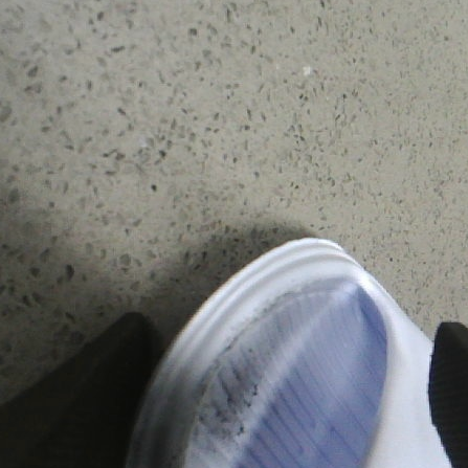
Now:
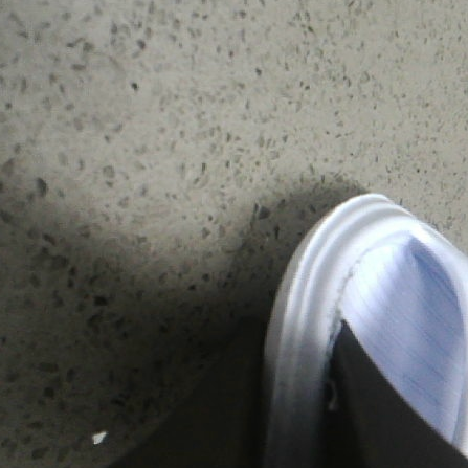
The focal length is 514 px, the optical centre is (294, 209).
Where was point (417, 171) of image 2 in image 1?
[390, 259]
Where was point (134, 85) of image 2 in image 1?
[152, 186]
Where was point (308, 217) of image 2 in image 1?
hidden
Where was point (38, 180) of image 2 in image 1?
[66, 267]
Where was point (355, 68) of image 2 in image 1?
[339, 170]
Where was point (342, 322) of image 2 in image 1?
moved
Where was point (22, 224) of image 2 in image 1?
[49, 304]
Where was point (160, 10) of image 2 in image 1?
[179, 126]
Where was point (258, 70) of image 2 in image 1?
[255, 173]
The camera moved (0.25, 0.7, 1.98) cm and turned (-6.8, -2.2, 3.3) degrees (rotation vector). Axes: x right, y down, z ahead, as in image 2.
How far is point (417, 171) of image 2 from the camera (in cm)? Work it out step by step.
Match in image 1: (390, 259)
Lens distortion: small
Corrected for the turn = (390, 259) rotated by (6.8, 2.2, -3.3) degrees = (411, 192)
Parallax in y = 192 - 171 = 21 px
Pixels from centre = 192 - 209 = -17 px
Depth = (focal length * move down - pixels from centre * move ahead) / parallax = (514 * 0.7 - (-17) * 1.98) / 21 = (359.8 - (-33.66)) / 21 = 393.46 / 21 = 18.7 cm
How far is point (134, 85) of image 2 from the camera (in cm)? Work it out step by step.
Match in image 1: (152, 186)
Lens distortion: small
Corrected for the turn = (152, 186) rotated by (6.8, 2.2, -3.3) degrees = (169, 133)
Parallax in y = 133 - 85 = 48 px
Pixels from centre = 133 - 209 = -76 px
Depth = (focal length * move down - pixels from centre * move ahead) / parallax = (514 * 0.7 - (-76) * 1.98) / 48 = (359.8 - (-150.48)) / 48 = 510.28 / 48 = 10.6 cm
